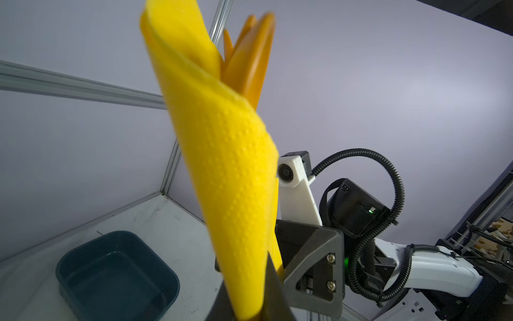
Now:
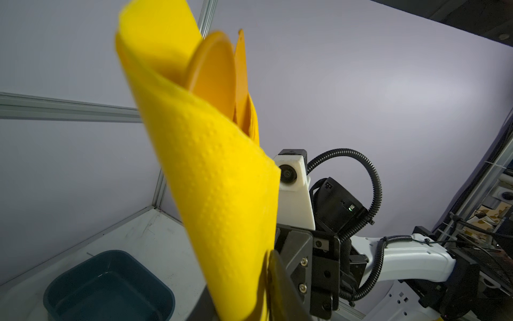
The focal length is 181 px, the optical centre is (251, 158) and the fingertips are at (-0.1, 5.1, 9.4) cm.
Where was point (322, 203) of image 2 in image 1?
[339, 205]
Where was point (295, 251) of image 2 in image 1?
[316, 247]
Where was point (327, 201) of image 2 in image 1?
[345, 203]
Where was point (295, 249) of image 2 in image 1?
[317, 244]
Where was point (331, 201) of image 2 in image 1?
[349, 204]
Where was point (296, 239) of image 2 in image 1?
[321, 234]
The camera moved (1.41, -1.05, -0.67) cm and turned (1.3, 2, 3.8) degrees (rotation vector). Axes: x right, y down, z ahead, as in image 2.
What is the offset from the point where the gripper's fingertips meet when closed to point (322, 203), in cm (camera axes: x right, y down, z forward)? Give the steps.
In image 1: (339, 205)
Lens distortion: small
With the camera's turn undone = (339, 205) rotated by (-1.3, -2, -3.8) degrees = (335, 203)
Parallax in x = 335 - 322 = 13 px
Pixels from centre = 335 - 251 = 84 px
Depth = (focal length × move right - pixels from centre × move ahead) / parallax = (181 × 1.41 - 84 × (-0.67)) / 13 = (255.21 - (-56.28)) / 13 = 311.49 / 13 = 24.0 cm
Right of the camera ≈ 9.5 cm
Down from the camera ≈ 5.6 cm
Offset = (right, down, depth) - fingertips = (9.5, 5.6, 24.0) - (-0.1, 5.1, 9.4) = (9.6, 0.5, 14.6) cm
Would closing now pinch that exact spot? no
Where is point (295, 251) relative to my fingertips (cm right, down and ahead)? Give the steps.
In image 1: (316, 247)
Lens distortion: small
With the camera's turn undone = (316, 247) rotated by (-1.3, -2, -3.8) degrees = (315, 247)
Parallax in x = 315 - 295 = 20 px
Pixels from centre = 315 - 251 = 64 px
Depth = (focal length × move right - pixels from centre × move ahead) / parallax = (181 × 1.41 - 64 × (-0.67)) / 20 = (255.21 - (-42.88)) / 20 = 298.09 / 20 = 14.9 cm
Right of the camera ≈ 3.6 cm
Down from the camera ≈ 7.2 cm
Offset = (right, down, depth) - fingertips = (3.6, 7.2, 14.9) - (-0.1, 5.1, 9.4) = (3.7, 2.1, 5.5) cm
Would closing now pinch that exact spot? no
